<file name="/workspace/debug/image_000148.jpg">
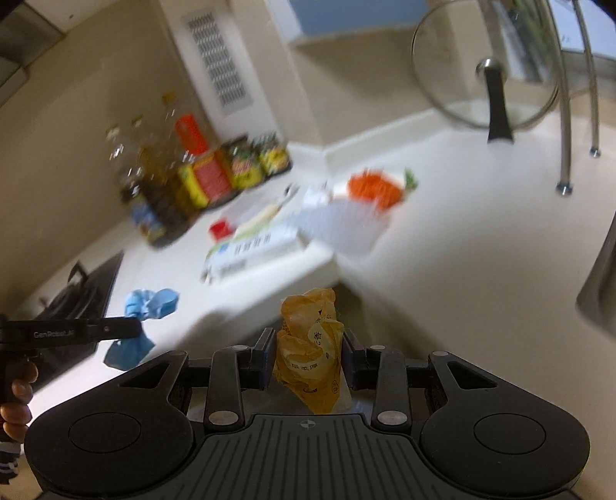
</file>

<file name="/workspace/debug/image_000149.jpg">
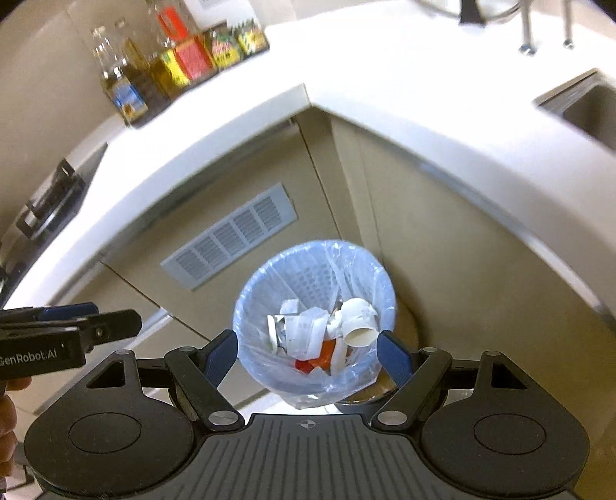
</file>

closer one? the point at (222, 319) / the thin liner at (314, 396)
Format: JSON {"answer": "thin liner at (314, 396)"}
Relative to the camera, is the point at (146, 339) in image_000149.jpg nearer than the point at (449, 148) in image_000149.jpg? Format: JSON {"answer": false}
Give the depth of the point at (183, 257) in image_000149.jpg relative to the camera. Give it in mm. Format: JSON {"answer_mm": 425}
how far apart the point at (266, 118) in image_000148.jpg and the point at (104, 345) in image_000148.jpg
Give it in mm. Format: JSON {"answer_mm": 604}
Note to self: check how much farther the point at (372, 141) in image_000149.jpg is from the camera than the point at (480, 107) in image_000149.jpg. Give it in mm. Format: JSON {"answer_mm": 137}
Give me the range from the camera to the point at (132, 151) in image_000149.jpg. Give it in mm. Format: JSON {"answer_mm": 411}
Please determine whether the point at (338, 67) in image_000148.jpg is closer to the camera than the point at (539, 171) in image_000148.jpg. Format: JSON {"answer": false}
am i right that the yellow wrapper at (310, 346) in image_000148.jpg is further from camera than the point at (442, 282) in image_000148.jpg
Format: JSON {"answer": false}
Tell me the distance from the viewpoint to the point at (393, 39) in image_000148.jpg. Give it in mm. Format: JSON {"answer_mm": 435}
